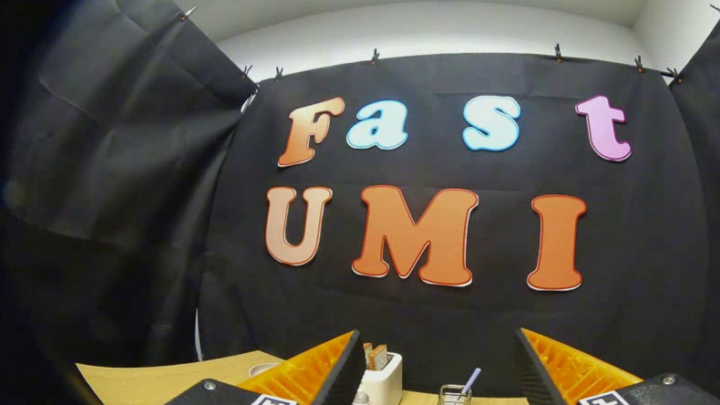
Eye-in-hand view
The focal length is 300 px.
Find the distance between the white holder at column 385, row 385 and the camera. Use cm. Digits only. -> 48.7
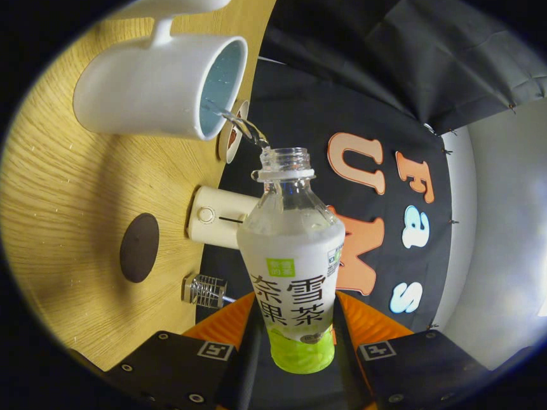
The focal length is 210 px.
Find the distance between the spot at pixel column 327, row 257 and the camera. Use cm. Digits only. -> 8.8
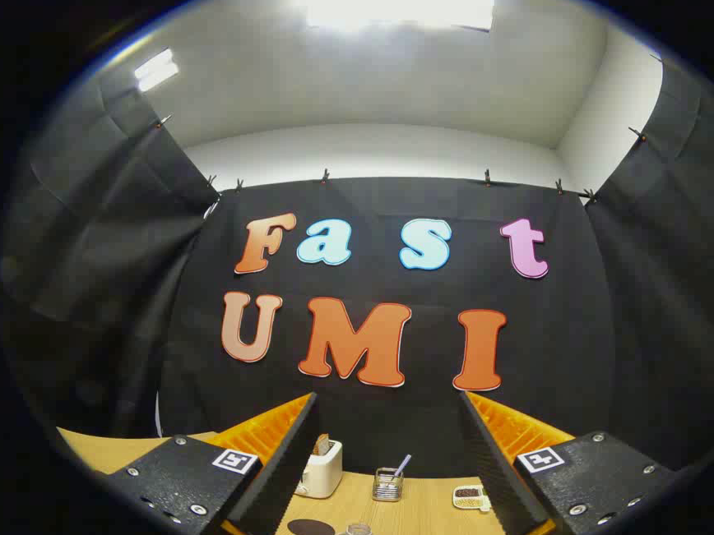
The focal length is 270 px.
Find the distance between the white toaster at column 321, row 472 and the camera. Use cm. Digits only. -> 40.5
